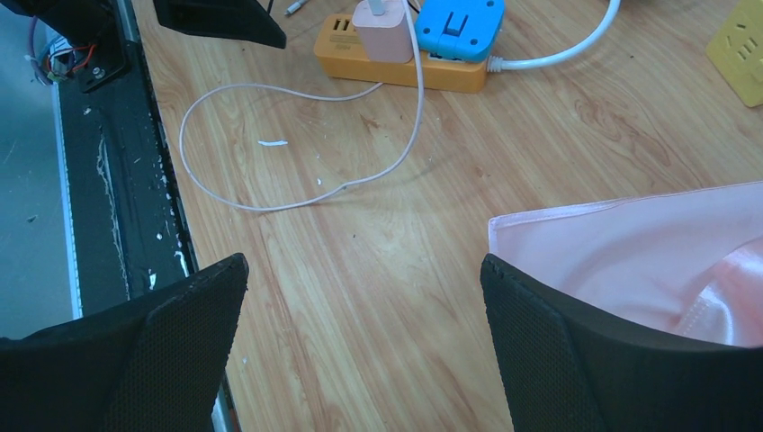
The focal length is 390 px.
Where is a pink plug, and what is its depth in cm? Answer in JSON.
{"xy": [380, 22], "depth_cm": 29.5}
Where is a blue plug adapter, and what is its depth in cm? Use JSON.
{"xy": [456, 22], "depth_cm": 30.8}
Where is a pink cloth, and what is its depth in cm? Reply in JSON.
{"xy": [655, 256], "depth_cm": 25.6}
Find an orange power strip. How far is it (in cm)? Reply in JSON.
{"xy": [452, 76], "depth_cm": 32.6}
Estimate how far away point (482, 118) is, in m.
0.33
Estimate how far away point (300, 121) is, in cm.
38.3
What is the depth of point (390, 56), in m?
0.33
